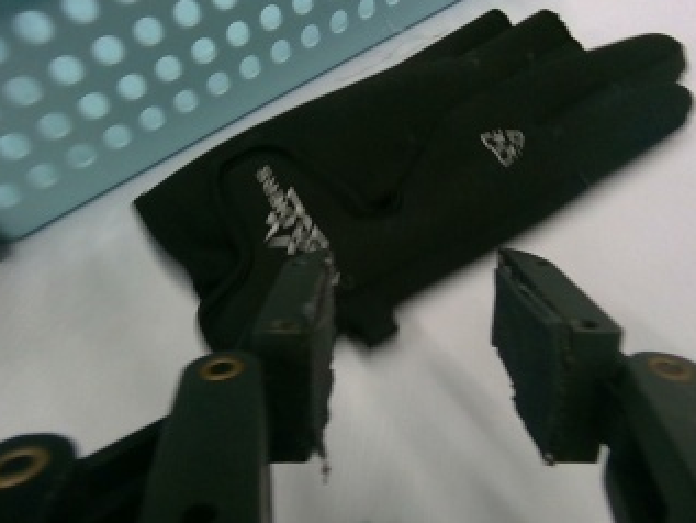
Does the spot at <633, 473> appear deeper in the image than the spot at <209, 343>? Answer yes or no.
No
Report the depth value at the black glove at <427, 152>. Measure in metres. (Use skip if it's out of view.)
0.17
Locate the teal basket and estimate the distance from the camera (metres). (Use skip if it's out of view.)
<130, 97>, 0.18 metres
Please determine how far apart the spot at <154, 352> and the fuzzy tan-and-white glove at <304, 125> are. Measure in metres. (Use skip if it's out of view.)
skip
